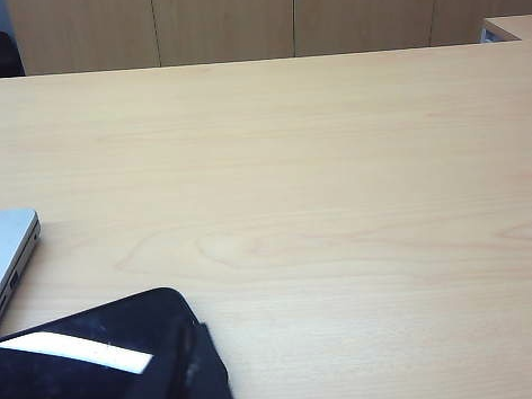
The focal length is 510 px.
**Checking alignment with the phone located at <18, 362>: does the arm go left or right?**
Left.

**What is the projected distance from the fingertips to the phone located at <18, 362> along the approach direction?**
9.7 centimetres.

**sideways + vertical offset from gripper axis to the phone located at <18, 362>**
10.2 centimetres left, 14.2 centimetres down.

